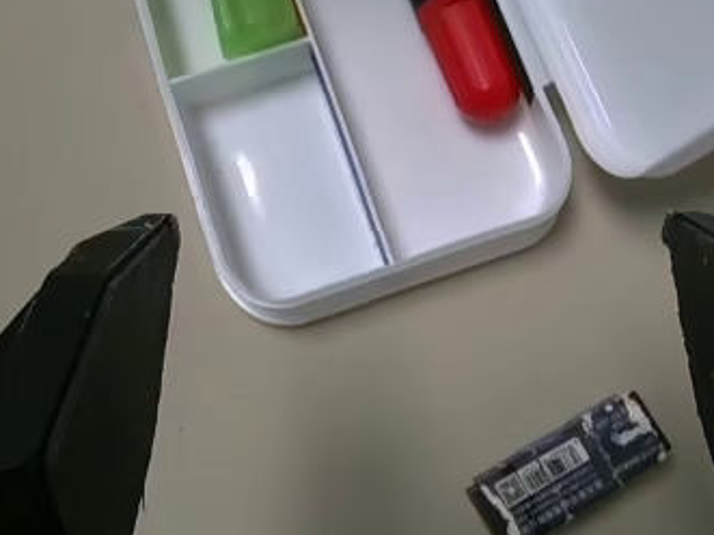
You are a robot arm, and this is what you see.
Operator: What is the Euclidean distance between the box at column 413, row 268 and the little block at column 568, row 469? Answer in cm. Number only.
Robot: 5.4
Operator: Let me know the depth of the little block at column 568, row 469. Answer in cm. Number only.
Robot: 18.4
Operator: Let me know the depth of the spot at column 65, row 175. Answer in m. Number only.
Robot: 0.210
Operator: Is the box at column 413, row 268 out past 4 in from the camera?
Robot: yes
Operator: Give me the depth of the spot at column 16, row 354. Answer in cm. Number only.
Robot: 8.6
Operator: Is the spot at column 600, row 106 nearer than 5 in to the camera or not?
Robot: no
